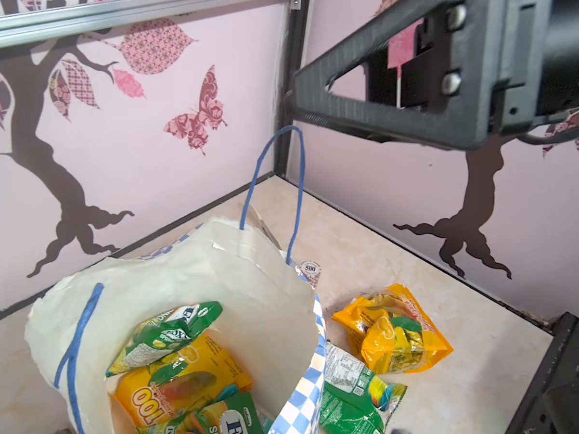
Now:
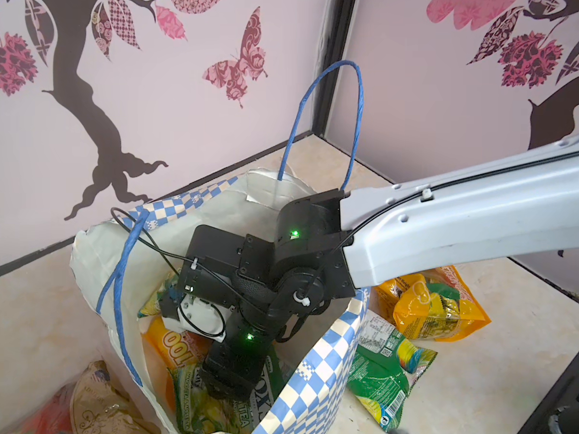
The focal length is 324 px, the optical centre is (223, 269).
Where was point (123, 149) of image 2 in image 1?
[87, 202]
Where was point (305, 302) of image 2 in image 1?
moved
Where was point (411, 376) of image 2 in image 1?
[384, 413]
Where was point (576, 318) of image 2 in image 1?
[531, 337]
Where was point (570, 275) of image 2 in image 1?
[520, 295]
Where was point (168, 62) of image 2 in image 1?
[128, 119]
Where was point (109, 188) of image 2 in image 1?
[74, 241]
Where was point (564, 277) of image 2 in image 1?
[515, 297]
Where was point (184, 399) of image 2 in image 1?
out of view
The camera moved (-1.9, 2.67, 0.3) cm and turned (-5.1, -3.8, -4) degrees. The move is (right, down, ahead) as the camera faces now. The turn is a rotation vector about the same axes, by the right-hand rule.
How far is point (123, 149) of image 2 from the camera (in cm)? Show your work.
Match in image 1: (87, 202)
Lens distortion: small, but non-square pixels can throw off triangulation
Estimated depth: about 68.1 cm
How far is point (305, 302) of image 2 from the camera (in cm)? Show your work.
Match in image 1: it moved, so can't triangulate
Estimated depth: about 26.8 cm
